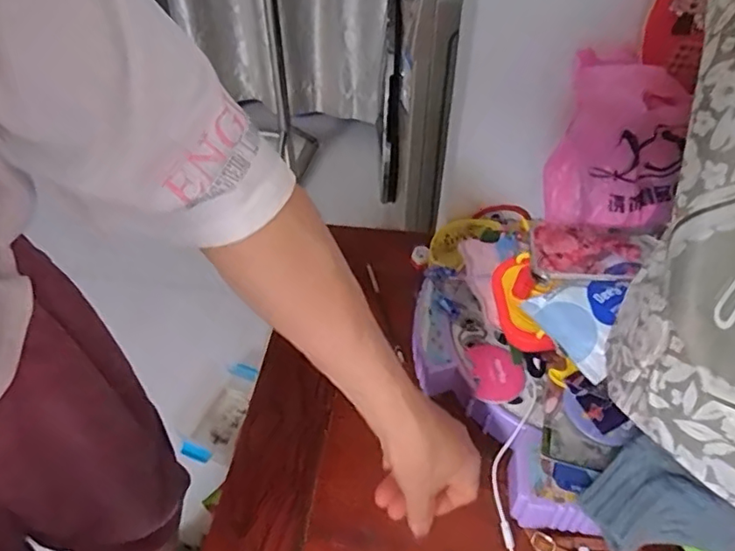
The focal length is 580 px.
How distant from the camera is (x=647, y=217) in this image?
1.620ft

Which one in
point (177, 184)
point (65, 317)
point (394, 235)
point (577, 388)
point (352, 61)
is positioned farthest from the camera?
point (352, 61)

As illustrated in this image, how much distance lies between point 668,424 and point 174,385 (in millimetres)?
1126

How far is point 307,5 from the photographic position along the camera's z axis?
171.5 cm

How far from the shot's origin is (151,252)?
1354 mm

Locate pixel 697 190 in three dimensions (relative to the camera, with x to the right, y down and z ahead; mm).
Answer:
(183, -47, 319)

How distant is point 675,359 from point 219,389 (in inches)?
43.55

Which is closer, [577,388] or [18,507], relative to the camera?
[577,388]

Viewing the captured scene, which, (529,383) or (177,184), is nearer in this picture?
(177,184)

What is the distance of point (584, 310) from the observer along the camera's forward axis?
1.450ft

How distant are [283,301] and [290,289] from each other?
1.5 centimetres

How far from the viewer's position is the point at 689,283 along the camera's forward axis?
33.0cm

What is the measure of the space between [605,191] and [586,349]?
15.1 cm

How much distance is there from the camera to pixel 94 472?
1.844 ft

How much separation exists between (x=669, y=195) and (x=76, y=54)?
466 millimetres

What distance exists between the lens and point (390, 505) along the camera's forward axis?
17.84 inches

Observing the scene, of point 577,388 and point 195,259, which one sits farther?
point 195,259

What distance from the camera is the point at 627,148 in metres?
0.47

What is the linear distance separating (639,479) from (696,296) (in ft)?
0.44

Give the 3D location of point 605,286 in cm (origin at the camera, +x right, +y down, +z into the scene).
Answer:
(18.6, 0.9, 44.9)

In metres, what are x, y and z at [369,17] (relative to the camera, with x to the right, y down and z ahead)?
(0.006, -0.732, 1.633)

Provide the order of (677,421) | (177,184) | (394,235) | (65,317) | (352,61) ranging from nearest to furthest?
(177,184) → (677,421) → (65,317) → (394,235) → (352,61)

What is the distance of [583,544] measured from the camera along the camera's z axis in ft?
1.43
